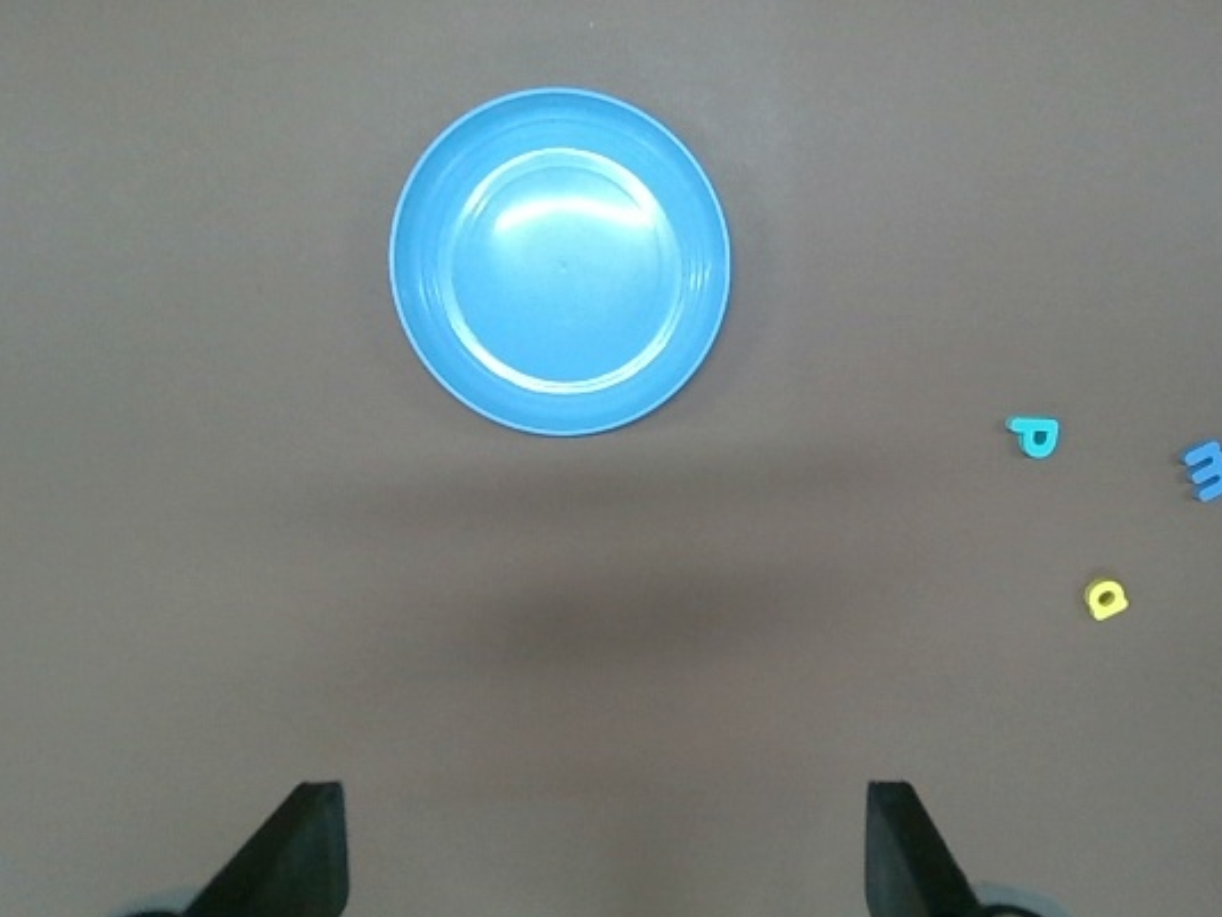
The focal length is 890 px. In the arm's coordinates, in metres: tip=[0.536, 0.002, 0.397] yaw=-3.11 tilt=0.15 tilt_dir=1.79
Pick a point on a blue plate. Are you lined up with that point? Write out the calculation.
Blue plate: pixel (557, 249)
Where the gripper would land: (629, 425)
Offset right in the picture: about -0.041 m
Offset up in the picture: about 0.104 m
Picture right, in the arm's axes = (cos(yaw), sin(yaw)) = (cos(-3.11), sin(-3.11)) = (-1.000, -0.032)
Picture up, in the arm's axes = (-sin(yaw), cos(yaw)) = (0.032, -1.000)
Move = offset right * picture right + offset up * picture up = -0.041 * (-1.000, -0.032) + 0.104 * (0.032, -1.000) = (0.044, -0.103) m
Goal = tip + move = (0.536, 0.002) + (0.044, -0.103) = (0.580, -0.101) m
Length of the move = sqrt(0.044^2 + (-0.103)^2) = 0.112 m
Lined up (within 0.02 m)? 0.112 >= 0.02, so no
